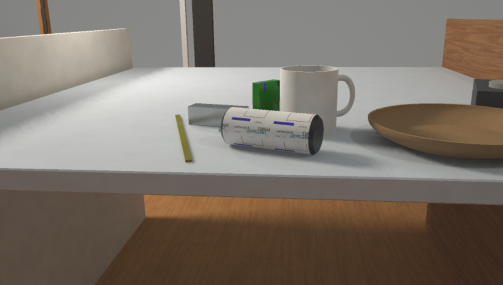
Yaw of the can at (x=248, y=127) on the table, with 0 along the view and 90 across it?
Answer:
64°.
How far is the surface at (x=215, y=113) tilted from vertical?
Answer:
0°.
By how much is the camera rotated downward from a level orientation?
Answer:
16°.
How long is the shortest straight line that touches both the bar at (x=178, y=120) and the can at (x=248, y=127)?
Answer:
0.05 meters.
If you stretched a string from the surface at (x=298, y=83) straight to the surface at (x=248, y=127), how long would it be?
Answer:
0.11 meters.
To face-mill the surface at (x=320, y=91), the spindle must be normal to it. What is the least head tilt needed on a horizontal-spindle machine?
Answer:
0°.
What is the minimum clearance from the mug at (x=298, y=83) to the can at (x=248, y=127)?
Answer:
0.05 meters.
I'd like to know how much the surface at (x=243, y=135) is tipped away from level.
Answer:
81°.
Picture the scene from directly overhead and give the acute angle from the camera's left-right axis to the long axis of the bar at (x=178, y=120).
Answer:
78°.
